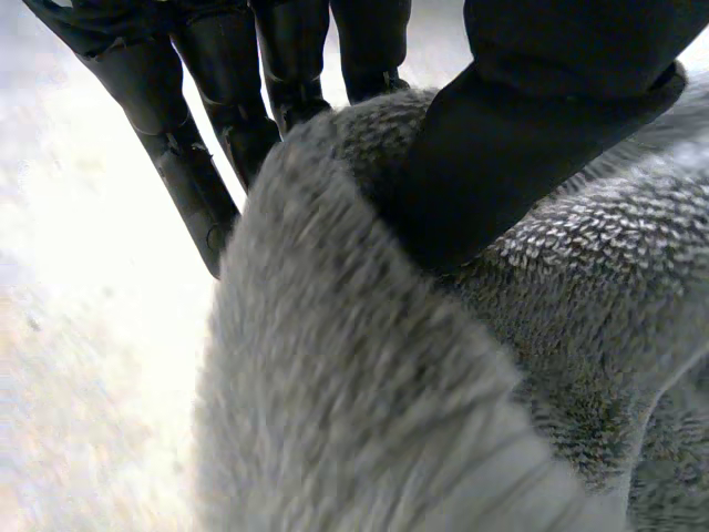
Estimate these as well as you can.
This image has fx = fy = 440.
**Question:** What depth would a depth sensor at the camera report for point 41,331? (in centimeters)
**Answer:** 58.8

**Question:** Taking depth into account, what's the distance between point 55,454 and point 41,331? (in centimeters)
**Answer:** 16.8

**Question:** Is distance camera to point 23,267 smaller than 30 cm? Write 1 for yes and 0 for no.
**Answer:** 0

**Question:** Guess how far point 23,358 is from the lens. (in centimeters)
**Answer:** 56.7

